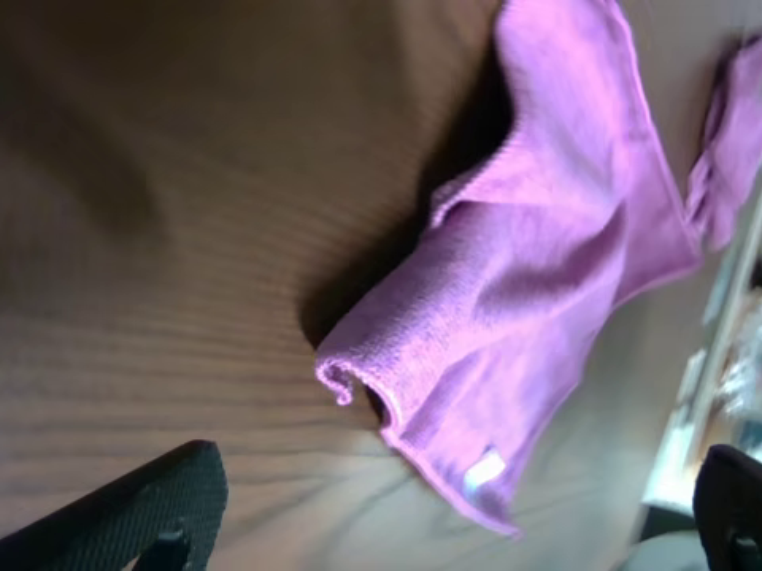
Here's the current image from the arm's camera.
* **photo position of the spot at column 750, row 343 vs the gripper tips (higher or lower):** higher
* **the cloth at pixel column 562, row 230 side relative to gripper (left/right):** right
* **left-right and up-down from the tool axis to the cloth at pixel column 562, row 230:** 6.6 cm right / 3.6 cm down
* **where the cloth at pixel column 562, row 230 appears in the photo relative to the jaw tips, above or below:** above
